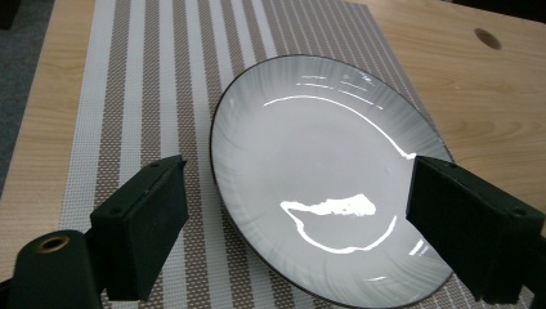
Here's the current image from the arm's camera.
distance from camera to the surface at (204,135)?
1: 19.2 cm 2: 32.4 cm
1
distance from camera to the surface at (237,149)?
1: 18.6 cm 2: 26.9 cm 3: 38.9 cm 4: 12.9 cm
1
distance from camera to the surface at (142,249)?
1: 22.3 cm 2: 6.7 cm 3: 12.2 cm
2
